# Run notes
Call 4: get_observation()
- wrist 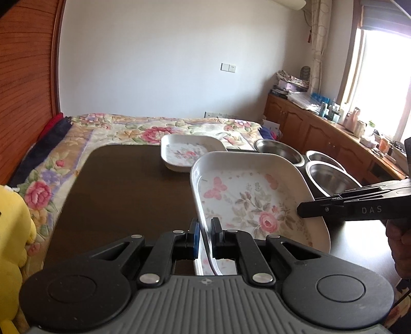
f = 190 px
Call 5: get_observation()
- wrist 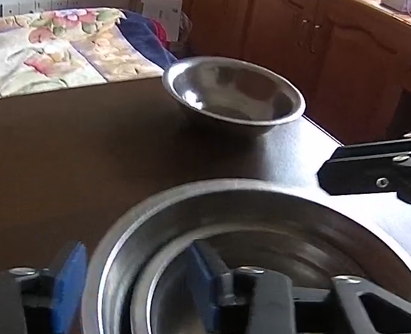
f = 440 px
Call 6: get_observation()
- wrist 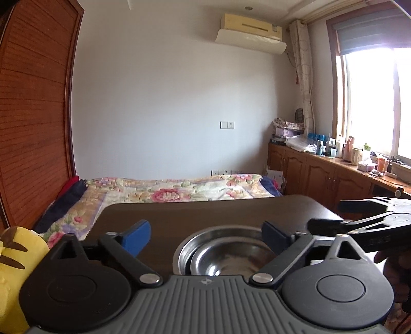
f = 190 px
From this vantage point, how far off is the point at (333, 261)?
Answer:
6.4 cm
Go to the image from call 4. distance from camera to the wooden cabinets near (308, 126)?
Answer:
155.2 cm
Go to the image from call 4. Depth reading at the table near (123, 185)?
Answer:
30.7 cm
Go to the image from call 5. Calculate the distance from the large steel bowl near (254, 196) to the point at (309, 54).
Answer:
132.3 cm
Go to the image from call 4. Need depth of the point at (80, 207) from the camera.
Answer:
24.5 cm
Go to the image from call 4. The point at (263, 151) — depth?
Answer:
46.1 cm
